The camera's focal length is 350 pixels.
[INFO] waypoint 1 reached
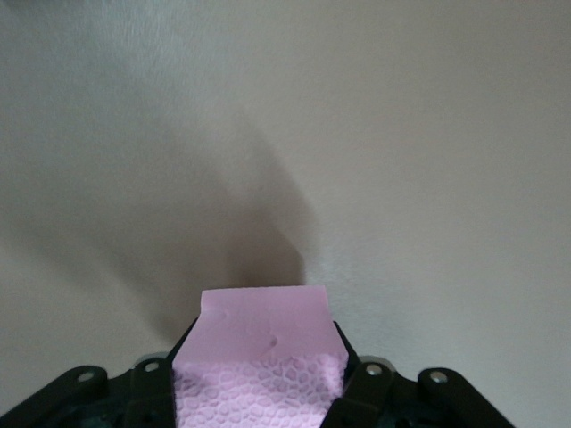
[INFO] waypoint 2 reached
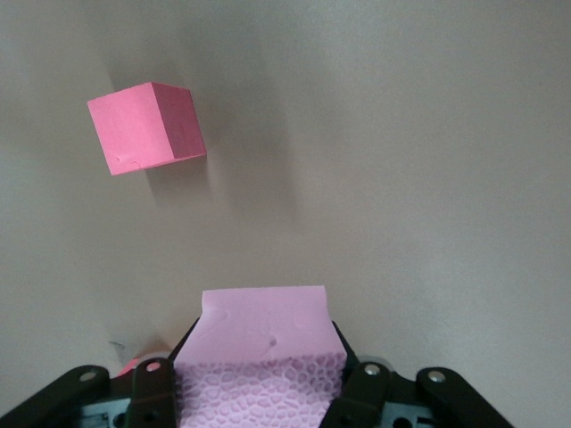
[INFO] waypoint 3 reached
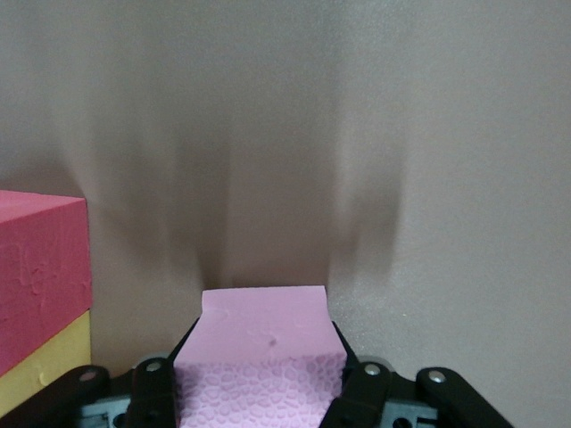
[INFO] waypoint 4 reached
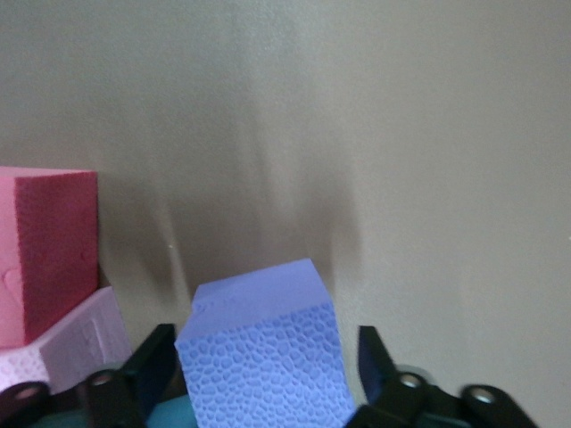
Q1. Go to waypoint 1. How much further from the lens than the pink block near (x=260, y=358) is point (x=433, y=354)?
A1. By about 0.090 m.

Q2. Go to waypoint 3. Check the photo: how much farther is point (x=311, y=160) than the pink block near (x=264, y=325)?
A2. 0.023 m farther.

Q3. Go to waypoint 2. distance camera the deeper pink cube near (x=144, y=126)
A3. Roughly 0.261 m from the viewpoint.

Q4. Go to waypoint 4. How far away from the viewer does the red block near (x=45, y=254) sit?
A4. It's about 0.127 m away.

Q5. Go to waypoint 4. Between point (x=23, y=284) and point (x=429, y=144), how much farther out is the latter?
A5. Looks like 0.062 m.

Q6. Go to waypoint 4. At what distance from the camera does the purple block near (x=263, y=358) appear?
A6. The depth is 0.123 m.

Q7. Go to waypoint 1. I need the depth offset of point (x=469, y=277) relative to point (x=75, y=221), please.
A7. Just about 0.040 m.

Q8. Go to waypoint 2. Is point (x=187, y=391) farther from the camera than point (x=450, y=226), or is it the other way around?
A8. Point (x=450, y=226) is the more distant one.

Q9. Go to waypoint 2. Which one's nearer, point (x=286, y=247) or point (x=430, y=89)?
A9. That's point (x=430, y=89).

